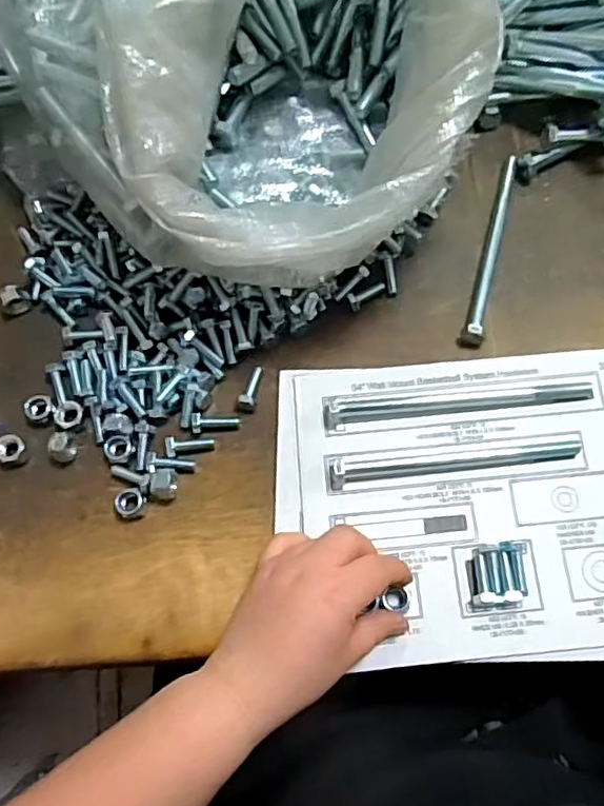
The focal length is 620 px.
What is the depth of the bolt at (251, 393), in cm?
41.2
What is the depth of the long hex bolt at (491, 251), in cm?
43.3
